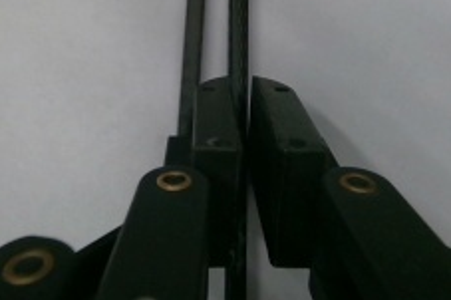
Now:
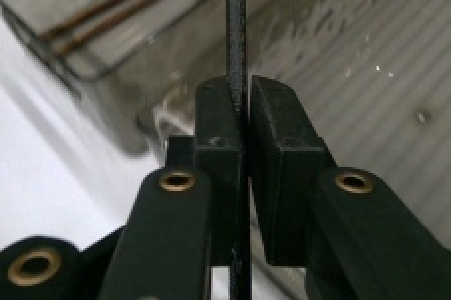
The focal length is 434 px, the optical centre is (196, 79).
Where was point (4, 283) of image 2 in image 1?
on the gripper
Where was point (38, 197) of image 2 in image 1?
out of view
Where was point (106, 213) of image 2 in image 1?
out of view
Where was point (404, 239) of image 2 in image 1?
on the gripper
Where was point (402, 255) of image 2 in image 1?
on the gripper
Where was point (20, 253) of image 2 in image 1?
on the gripper
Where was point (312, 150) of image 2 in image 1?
on the gripper
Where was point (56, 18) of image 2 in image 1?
out of view
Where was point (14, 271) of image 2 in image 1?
on the gripper
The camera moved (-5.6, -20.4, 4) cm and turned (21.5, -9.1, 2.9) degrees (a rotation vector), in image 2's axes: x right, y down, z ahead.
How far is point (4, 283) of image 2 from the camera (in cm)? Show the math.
Same point in image 1: it moves with the camera, so can't triangulate
Depth ≈ 5.3 cm
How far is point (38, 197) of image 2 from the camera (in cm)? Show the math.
Same point in image 1: out of view, so can't triangulate
Depth ≈ 25.4 cm
